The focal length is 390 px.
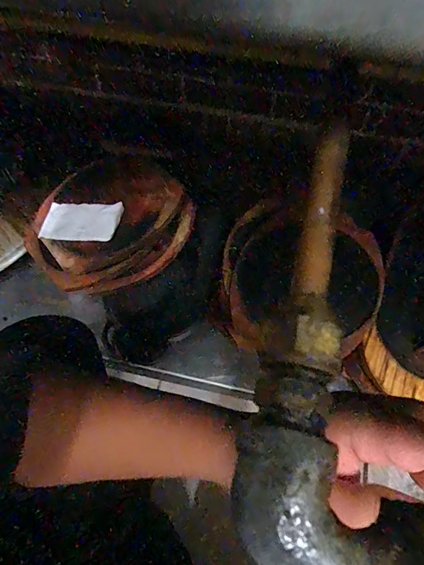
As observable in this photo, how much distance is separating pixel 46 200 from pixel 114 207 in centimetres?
14.0

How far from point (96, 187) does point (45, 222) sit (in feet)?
0.427

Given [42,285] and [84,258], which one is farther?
[42,285]

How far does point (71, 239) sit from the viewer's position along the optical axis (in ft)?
1.992

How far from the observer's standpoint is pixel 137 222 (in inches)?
23.64

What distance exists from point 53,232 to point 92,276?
0.362 feet

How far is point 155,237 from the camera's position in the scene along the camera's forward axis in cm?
59.2

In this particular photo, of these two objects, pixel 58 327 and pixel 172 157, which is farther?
pixel 172 157

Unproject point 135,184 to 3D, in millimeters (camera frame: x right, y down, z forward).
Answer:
(-147, -188, 737)

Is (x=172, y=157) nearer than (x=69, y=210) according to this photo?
No

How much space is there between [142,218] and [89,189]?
0.578ft

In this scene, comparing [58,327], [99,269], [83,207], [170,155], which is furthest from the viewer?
[170,155]

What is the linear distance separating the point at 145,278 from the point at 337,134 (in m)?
0.374

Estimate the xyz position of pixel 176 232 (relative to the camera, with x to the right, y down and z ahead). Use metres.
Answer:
(-0.055, -0.076, 0.593)

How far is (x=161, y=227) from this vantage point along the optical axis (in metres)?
0.594

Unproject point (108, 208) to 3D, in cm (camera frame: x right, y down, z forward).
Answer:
(-16.6, -11.9, 61.7)

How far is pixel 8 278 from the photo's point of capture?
65.0 centimetres

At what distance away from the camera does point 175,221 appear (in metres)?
0.595

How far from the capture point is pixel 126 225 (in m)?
0.600

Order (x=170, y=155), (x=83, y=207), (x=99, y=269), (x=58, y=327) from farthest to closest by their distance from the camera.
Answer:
(x=170, y=155), (x=83, y=207), (x=99, y=269), (x=58, y=327)

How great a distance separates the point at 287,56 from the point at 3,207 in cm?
49.0

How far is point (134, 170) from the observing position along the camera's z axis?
0.716m

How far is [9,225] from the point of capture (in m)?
0.635
